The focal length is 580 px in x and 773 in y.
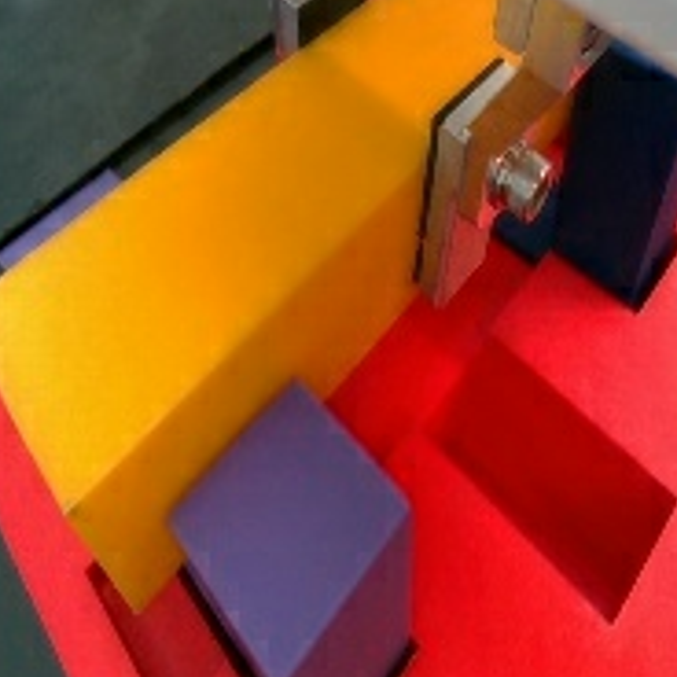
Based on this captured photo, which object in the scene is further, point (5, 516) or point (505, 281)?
point (505, 281)

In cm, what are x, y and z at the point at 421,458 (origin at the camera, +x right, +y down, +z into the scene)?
(2.3, 2.5, 16.1)

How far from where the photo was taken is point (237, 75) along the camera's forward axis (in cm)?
35.0

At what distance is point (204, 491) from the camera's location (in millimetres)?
102

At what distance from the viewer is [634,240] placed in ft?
0.544

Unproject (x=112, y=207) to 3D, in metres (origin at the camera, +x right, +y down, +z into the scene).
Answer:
(-0.042, -0.018, 0.106)

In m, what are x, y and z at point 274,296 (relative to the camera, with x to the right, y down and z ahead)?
(-0.011, -0.005, 0.097)

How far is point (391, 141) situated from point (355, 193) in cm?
1.3

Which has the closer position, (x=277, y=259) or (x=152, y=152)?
(x=277, y=259)

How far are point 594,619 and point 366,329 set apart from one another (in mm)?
77

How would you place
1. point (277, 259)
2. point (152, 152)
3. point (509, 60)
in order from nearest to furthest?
point (277, 259), point (509, 60), point (152, 152)

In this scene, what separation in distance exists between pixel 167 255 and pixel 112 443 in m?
0.028

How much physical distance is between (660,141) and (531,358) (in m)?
0.056

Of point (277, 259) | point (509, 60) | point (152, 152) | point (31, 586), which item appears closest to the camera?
point (277, 259)

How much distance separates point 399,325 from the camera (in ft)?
0.641

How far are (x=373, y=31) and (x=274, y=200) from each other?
0.045 metres

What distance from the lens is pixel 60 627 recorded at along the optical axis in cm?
14.7

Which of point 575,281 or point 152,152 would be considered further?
point 152,152

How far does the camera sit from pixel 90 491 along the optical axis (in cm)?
8.3

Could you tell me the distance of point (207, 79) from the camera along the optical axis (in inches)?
13.80

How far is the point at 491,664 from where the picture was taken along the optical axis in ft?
0.442

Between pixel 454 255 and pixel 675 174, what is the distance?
0.250ft

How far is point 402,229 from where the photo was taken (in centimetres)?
11.8
